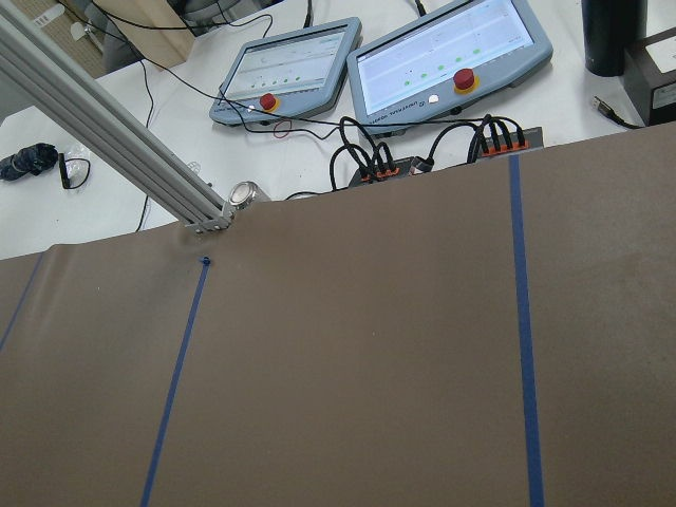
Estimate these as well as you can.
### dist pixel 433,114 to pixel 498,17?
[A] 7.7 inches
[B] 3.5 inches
[A] 7.7 inches

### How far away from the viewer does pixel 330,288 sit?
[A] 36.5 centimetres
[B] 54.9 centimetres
[B] 54.9 centimetres

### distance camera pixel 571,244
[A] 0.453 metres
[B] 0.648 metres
[A] 0.453 metres

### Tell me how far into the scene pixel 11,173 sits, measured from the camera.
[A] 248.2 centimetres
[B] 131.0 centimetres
[B] 131.0 centimetres

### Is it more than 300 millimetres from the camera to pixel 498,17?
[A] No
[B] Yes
[B] Yes

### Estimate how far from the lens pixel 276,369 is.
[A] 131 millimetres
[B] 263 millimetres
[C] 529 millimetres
[C] 529 millimetres

